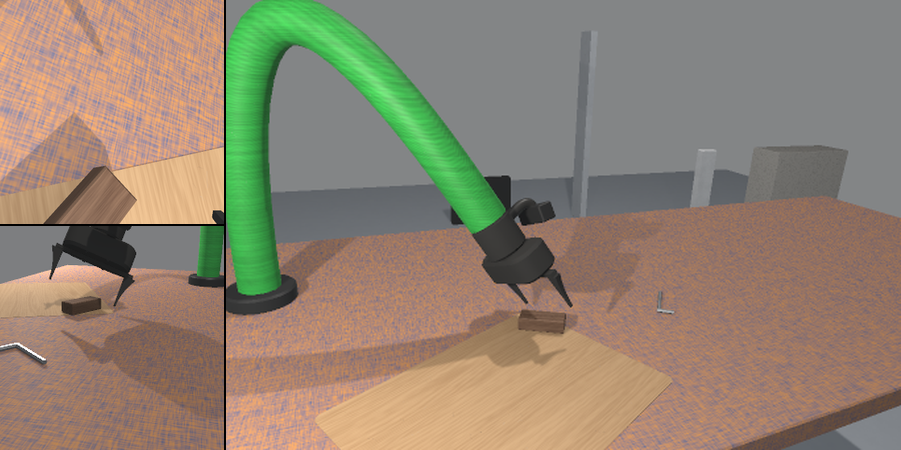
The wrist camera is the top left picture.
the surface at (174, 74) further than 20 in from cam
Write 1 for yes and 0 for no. 0
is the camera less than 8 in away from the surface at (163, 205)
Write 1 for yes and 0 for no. 1
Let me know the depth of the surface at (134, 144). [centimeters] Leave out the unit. 15.6
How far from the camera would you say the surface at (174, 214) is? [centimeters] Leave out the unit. 15.5
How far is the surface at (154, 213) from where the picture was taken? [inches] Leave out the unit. 5.9
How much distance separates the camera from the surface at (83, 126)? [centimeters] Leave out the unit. 14.3
